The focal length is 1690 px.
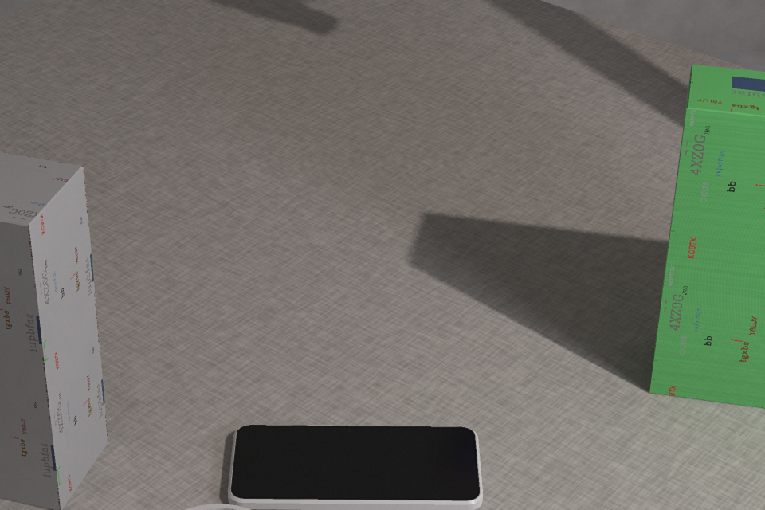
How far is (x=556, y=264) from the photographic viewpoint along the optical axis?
4.088ft

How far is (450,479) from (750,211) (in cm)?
24.4

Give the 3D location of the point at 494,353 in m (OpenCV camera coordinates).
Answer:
(0.076, 0.067, 1.152)

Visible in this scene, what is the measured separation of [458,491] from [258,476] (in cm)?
12.1

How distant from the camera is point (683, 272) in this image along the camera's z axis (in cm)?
106.3

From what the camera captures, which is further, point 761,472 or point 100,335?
point 100,335

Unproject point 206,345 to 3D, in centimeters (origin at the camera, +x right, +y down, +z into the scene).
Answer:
(-12.0, 6.2, 115.4)

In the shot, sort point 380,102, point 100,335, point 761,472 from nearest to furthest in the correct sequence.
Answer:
point 761,472
point 100,335
point 380,102

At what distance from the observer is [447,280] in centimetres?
122.6

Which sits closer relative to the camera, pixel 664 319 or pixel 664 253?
pixel 664 319

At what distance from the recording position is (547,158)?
4.525 feet

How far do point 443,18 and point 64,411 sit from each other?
731 millimetres

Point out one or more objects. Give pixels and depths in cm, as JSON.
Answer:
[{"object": "phone", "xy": [355, 468], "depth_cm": 103.5}]

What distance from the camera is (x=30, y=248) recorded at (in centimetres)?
90.8

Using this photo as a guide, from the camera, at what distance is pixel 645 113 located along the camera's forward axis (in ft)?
4.752

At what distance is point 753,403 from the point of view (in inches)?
43.51

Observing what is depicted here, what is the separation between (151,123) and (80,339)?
1.486 ft

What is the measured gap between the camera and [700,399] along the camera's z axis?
1112mm
